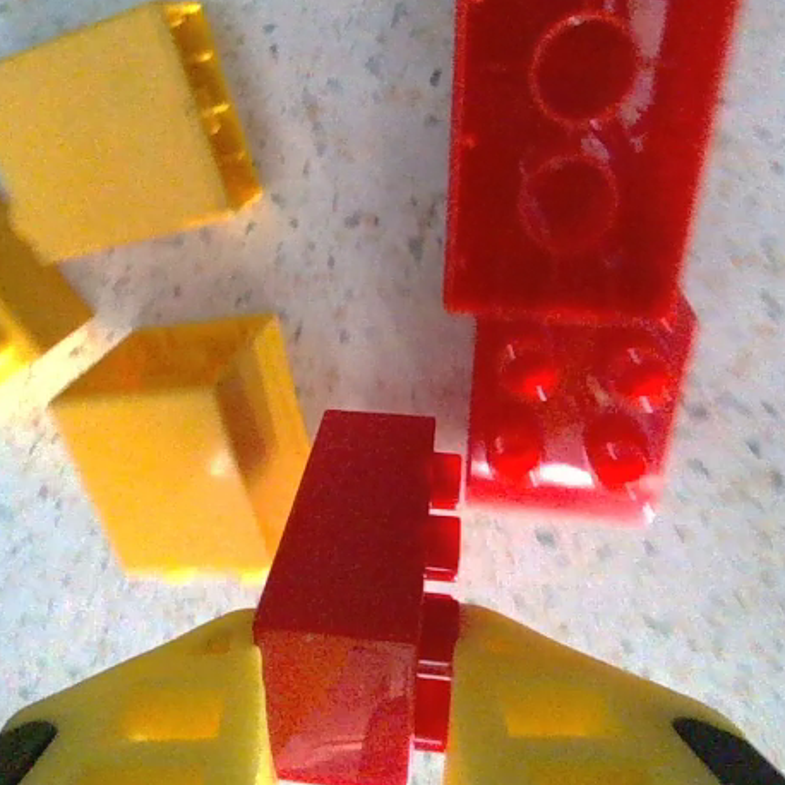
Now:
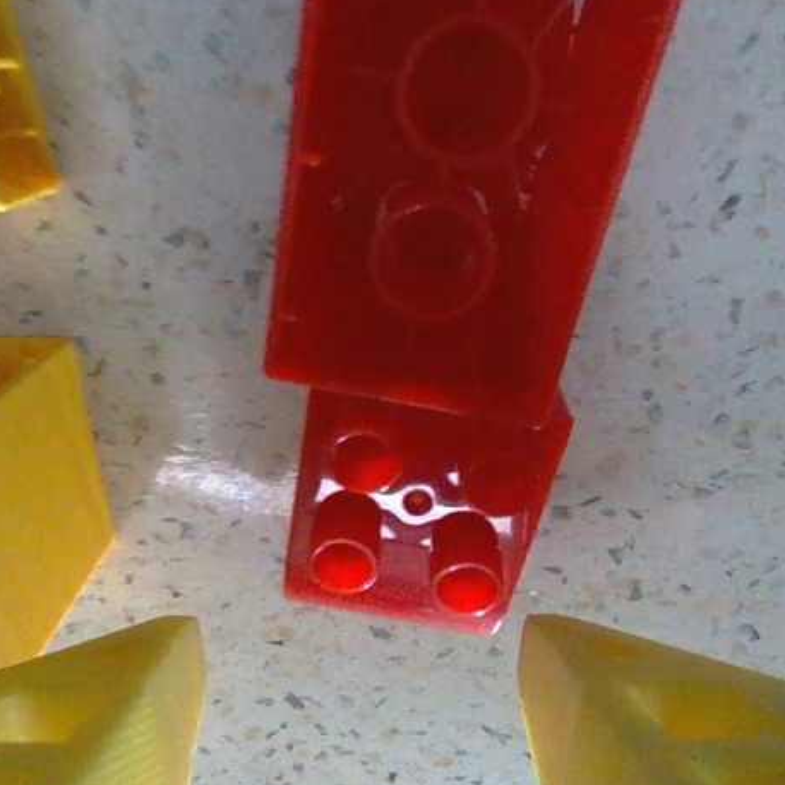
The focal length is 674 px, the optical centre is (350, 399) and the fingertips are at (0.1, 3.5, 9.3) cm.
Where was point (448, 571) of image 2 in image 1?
[603, 457]
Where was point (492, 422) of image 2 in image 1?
[628, 327]
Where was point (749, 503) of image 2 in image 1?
out of view
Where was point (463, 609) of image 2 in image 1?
[619, 489]
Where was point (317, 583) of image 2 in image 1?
[494, 484]
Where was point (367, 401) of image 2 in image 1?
[524, 324]
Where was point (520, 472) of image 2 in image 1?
[658, 368]
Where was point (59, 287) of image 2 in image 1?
[263, 273]
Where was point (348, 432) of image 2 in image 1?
[511, 351]
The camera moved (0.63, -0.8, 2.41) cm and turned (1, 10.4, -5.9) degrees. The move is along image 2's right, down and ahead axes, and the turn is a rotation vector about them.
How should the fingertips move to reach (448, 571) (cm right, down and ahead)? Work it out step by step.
Same point in image 1: (603, 457)
Lens distortion: small
Corrected for the turn = (603, 457) rotated by (-1, -10.4, 5.9) degrees = (464, 484)
Parallax in y = 484 - 571 = -87 px
Pixels from centre = 484 - 399 = 85 px
Depth = (focal length * move down - pixels from centre * move ahead) / parallax = (674 * (-0.8) - 85 * 2.41) / (-87) = (-539.2 - 204.85) / (-87) = -744.05 / (-87) = 8.6 cm
Right of the camera = (x - centre x) * depth / focal length = (448 - 350) * 8.6 / 674 = 1.3 cm
Down from the camera = (y - centre y) * depth / focal length = (571 - 399) * 8.6 / 674 = 2.2 cm
From the fingertips = (right, down, depth) - fingertips = (1.3, 2.2, 8.6) - (0.1, 3.5, 9.3) = (1.2, -1.3, -0.7) cm
Would the fingertips close on that exact spot? maybe
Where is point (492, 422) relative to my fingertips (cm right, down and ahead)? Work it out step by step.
Same point in image 1: (628, 327)
Lens distortion: small
Corrected for the turn = (628, 327) rotated by (-1, -10.4, 5.9) degrees = (498, 364)
Parallax in y = 364 - 422 = -58 px
Pixels from centre = 364 - 399 = -35 px
Depth = (focal length * move down - pixels from centre * move ahead) / parallax = (674 * (-0.8) - (-35) * 2.41) / (-58) = (-539.2 - (-84.35)) / (-58) = -454.85 / (-58) = 7.8 cm
Right of the camera = (x - centre x) * depth / focal length = (492 - 350) * 7.8 / 674 = 1.6 cm
Down from the camera = (y - centre y) * depth / focal length = (422 - 399) * 7.8 / 674 = 0.3 cm
From the fingertips = (right, down, depth) - fingertips = (1.6, 0.3, 7.8) - (0.1, 3.5, 9.3) = (1.5, -3.2, -1.5) cm
Would the fingertips close on that exact spot? no
